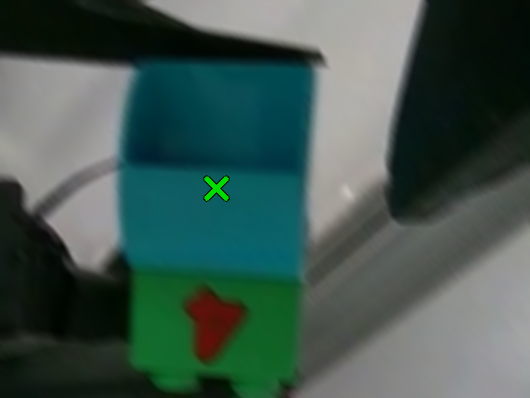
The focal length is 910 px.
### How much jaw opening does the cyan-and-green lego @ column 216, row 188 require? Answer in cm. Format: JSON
{"value_cm": 3.3}

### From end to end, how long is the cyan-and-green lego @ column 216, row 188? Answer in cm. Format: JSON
{"value_cm": 5.8}

